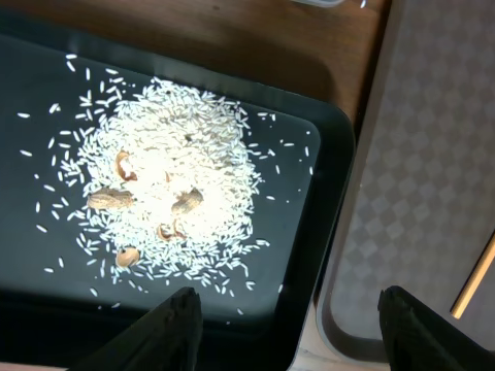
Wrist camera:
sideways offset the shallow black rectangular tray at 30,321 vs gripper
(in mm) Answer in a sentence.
Lining my fingers up with the shallow black rectangular tray at 30,321 takes a sideways move of 166 mm left.
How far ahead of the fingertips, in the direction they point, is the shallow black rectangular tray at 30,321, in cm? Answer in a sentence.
For the fingertips to be even with the shallow black rectangular tray at 30,321, the arm must advance 8.2 cm.
